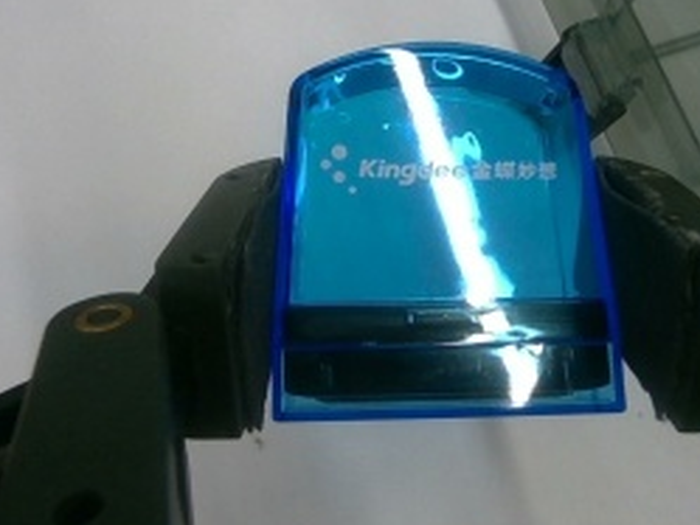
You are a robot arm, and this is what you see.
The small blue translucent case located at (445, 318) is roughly 45 millimetres across.
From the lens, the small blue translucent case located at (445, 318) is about 80 millimetres away.
